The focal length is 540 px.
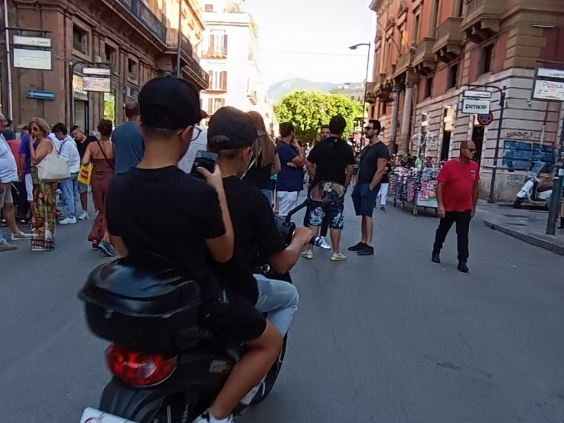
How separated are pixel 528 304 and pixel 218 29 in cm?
6787

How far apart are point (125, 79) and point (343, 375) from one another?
2618 cm

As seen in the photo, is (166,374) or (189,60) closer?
(166,374)

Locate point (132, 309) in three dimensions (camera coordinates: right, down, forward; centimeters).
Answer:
(-52, 34, 186)

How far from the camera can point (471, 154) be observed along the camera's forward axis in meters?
7.20

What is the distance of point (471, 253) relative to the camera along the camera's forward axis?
353 inches

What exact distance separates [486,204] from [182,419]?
1772 centimetres

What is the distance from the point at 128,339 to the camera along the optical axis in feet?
6.23

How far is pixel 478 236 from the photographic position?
36.6 ft

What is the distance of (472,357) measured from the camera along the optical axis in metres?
4.20

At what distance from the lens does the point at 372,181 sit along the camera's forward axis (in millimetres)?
7867

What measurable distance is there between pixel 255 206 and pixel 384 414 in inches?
64.9

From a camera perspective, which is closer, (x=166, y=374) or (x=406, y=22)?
(x=166, y=374)

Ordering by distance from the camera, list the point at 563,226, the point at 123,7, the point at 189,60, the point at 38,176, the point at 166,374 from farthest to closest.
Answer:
the point at 189,60
the point at 123,7
the point at 563,226
the point at 38,176
the point at 166,374

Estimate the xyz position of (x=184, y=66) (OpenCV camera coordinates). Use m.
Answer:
(-6.54, -9.66, 35.91)

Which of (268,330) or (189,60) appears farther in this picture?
(189,60)

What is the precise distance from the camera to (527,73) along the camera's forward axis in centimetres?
1942

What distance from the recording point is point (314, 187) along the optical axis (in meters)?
7.30

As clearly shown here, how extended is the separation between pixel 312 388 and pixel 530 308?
10.8 feet

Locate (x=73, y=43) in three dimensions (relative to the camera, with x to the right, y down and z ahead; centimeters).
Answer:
(-796, -638, 2048)

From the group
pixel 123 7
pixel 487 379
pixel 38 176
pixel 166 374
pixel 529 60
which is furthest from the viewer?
pixel 123 7

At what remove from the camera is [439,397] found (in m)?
3.48

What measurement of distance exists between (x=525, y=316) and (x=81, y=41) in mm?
20750
